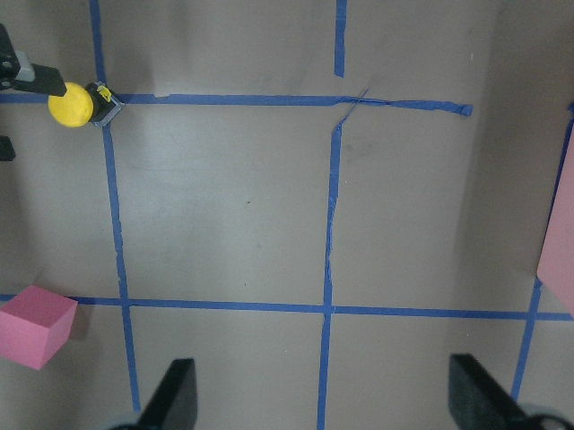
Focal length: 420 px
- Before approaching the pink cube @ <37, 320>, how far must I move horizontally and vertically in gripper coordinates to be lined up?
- Left by 29.3 cm and down by 8.8 cm.
